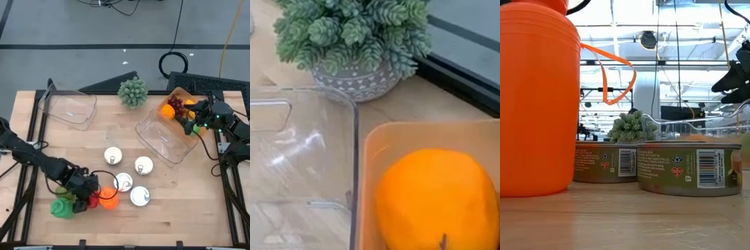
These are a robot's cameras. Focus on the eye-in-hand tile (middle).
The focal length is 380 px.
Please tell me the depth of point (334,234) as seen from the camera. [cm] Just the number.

27.8

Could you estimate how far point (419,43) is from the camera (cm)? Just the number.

31.8

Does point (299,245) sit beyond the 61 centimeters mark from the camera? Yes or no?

No

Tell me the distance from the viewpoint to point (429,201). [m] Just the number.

0.214

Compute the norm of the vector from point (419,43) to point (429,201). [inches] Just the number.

5.9

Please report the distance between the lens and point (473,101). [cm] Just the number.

35.1

